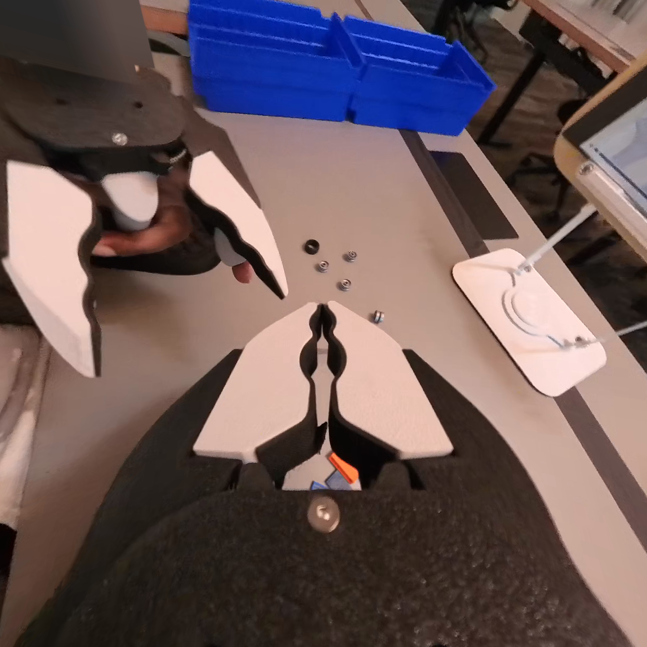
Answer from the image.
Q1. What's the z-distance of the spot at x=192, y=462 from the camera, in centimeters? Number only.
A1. 6.2

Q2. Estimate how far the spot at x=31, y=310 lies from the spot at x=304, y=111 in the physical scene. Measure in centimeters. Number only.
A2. 59.2

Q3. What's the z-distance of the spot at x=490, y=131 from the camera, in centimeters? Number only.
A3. 209.7

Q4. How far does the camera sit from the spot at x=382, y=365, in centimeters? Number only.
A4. 8.9

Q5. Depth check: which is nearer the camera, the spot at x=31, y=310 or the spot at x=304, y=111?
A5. spot at x=31, y=310

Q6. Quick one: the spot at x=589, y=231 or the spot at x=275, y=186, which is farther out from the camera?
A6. spot at x=589, y=231

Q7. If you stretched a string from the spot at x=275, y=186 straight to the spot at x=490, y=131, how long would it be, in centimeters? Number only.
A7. 249.2

